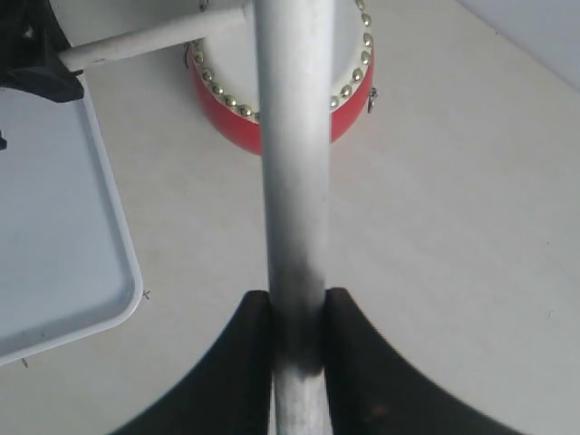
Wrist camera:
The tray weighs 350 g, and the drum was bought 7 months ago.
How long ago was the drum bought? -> The drum was bought 7 months ago.
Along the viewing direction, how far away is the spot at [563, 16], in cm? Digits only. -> 36
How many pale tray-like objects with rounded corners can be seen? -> One
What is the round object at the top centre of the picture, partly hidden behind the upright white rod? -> It is a small red drum with a white top and a ring of metal studs.
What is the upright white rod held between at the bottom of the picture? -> Two black gripper fingers
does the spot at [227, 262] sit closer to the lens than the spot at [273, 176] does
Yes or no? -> no
